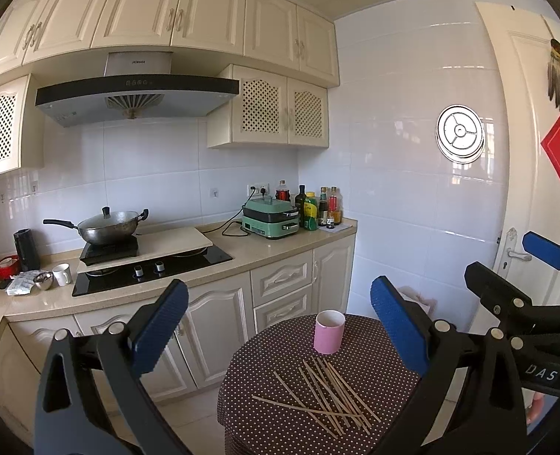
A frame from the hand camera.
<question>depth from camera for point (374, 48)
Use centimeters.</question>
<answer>around 100.8 cm</answer>
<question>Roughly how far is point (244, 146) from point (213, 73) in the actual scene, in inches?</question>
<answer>around 19.9 in</answer>
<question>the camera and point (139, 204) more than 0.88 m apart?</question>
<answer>yes</answer>
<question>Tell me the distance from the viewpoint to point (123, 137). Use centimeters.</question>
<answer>around 96.4 cm</answer>
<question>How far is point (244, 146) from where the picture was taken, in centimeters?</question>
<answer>around 136.6 cm</answer>
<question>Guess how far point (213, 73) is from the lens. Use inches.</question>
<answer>around 40.3 in</answer>
